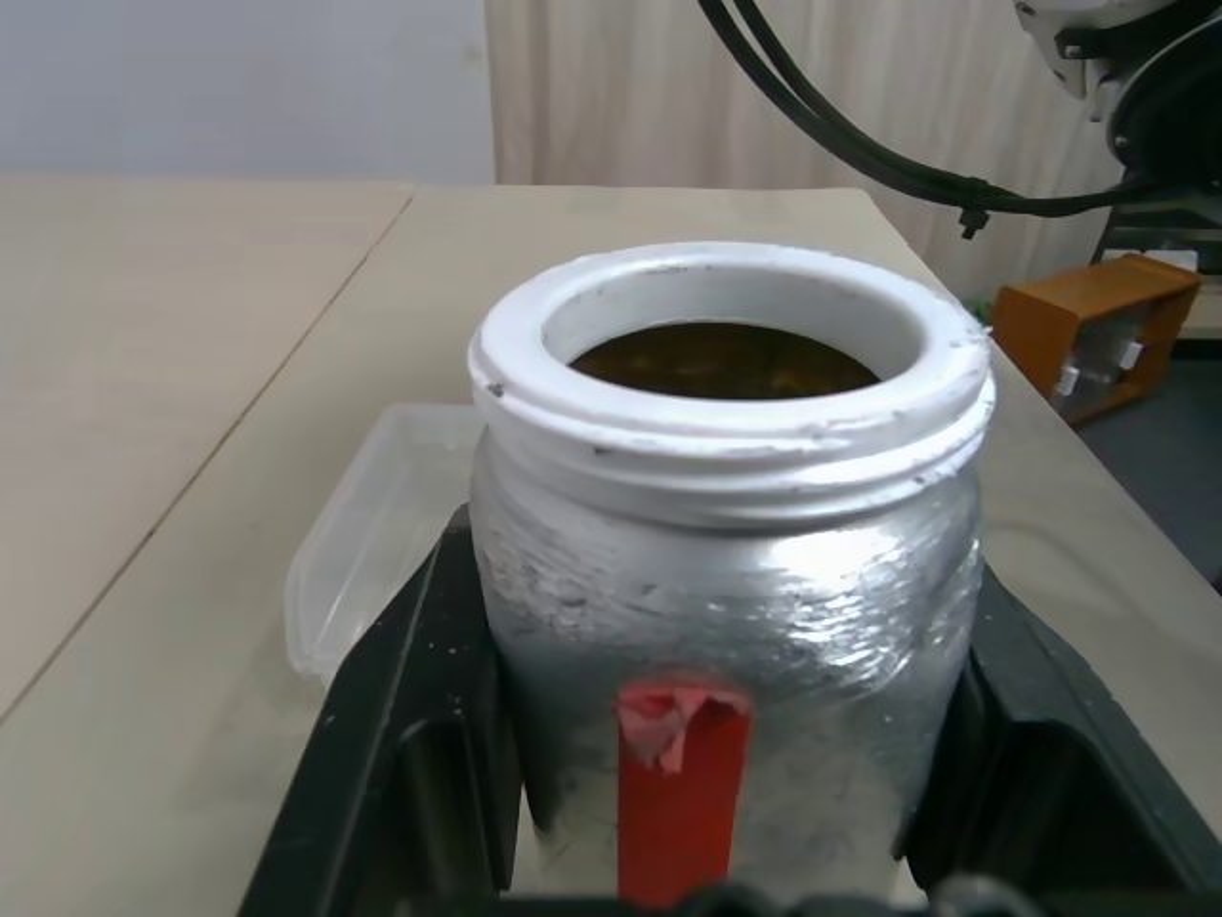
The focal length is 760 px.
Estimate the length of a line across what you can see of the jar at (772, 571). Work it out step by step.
Actual span ~ 4.1 cm
Edge pixels: (480, 571), (980, 571)
Apparent span = 980 - 480 = 500 px
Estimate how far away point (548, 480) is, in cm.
5.5
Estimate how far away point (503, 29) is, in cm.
107.0
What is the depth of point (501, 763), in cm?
6.5
